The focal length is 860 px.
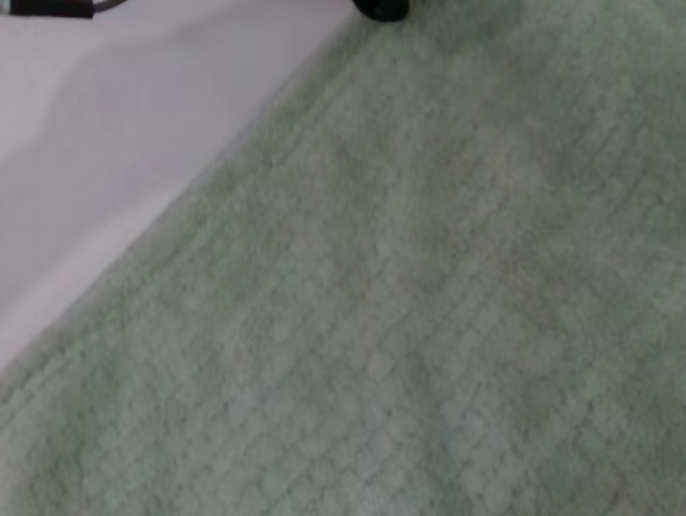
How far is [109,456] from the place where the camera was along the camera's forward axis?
0.283 meters

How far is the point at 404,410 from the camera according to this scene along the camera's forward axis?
0.832ft

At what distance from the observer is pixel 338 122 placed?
29.7 cm

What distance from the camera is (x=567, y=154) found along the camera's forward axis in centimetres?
26.5

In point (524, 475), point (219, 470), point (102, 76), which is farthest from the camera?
point (102, 76)

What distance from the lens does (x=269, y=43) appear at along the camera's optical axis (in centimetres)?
33.2

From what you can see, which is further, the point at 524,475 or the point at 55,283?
the point at 55,283

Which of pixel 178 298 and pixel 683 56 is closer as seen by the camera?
pixel 683 56

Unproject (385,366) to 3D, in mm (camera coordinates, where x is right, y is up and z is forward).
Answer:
(13, -32, 260)

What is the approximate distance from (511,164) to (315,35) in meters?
0.100

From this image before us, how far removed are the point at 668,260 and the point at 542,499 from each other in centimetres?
7.5

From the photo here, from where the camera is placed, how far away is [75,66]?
36.5 cm

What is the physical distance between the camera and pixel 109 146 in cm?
34.2

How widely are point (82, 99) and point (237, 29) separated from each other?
71mm

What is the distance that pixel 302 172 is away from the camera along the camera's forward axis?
29.5 centimetres

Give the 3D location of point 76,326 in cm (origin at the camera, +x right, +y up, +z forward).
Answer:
(-9.0, -2.3, 30.1)

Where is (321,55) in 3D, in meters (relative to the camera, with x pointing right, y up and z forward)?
(-0.008, 0.072, 0.308)

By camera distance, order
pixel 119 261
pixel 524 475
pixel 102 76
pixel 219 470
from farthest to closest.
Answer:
pixel 102 76
pixel 119 261
pixel 219 470
pixel 524 475

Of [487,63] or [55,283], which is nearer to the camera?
[487,63]

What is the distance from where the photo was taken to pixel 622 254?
0.248m

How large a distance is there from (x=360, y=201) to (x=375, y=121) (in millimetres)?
30

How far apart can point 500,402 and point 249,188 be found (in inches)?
4.52

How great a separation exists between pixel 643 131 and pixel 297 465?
0.144 meters
